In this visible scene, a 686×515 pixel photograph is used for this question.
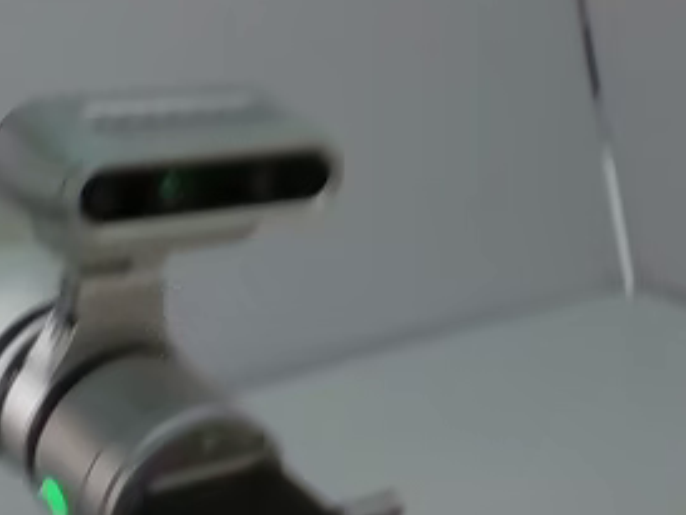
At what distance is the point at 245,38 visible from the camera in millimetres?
927

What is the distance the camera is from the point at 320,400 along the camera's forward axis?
2.994ft

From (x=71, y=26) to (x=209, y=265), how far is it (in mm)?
170

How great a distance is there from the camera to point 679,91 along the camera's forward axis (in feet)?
2.99

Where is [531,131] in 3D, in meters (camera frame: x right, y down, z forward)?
(0.124, -0.083, 0.998)

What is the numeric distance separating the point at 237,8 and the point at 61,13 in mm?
106

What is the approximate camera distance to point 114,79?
35.70 inches

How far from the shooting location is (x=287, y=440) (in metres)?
0.85

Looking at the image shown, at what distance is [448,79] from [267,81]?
0.12 metres

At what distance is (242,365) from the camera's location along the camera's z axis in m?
0.97

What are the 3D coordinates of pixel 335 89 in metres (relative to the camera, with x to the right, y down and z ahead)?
(-0.005, -0.106, 0.951)

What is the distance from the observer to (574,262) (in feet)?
3.37

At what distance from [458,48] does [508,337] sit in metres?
0.19

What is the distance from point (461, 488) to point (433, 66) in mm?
326

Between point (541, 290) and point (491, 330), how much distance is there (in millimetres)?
54

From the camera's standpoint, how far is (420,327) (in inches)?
39.38

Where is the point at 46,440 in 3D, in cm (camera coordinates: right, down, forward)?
(-8.3, 5.1, 43.3)

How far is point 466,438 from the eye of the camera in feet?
2.64
